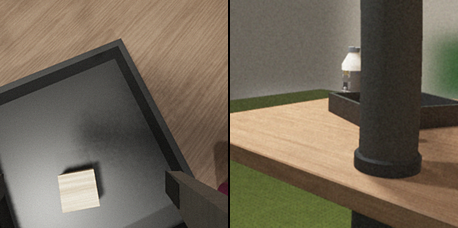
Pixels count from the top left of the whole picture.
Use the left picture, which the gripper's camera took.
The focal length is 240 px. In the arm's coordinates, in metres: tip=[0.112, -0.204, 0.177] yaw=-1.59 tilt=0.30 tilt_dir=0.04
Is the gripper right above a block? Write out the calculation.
Block: at (78, 190)
Spot straight below the gripper: (87, 168)
Offset right in the image ≈ -0.009 m
Offset up in the image ≈ -0.020 m
Image right, in the arm's axes = (cos(yaw), sin(yaw)) = (cos(-1.59), sin(-1.59)) = (-0.019, -1.000)
Image up, in the arm's axes = (-sin(yaw), cos(yaw)) = (1.000, -0.019)
Move = offset right * image right + offset up * image up = -0.009 * (-0.019, -1.000) + (-0.020) * (1.000, -0.019) = (-0.020, 0.009) m
Goal = tip + move = (0.112, -0.204) + (-0.020, 0.009) = (0.092, -0.195) m
Length of the move = sqrt((-0.020)^2 + 0.009^2) = 0.022 m
Lined up (within 0.02 m)? 0.022 >= 0.02, so no
